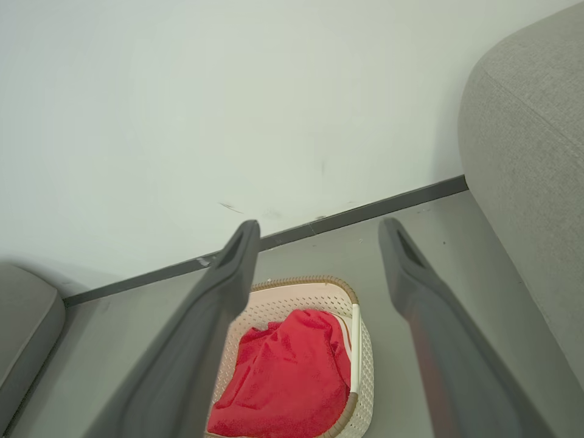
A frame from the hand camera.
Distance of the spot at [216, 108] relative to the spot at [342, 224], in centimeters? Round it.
~40 centimetres
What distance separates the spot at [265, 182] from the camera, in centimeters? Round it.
~69 centimetres
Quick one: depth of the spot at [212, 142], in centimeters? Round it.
~62 centimetres
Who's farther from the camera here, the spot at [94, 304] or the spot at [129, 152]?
the spot at [94, 304]
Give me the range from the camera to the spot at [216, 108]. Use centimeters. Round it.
~57 centimetres
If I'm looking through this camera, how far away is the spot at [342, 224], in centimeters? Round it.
~76 centimetres
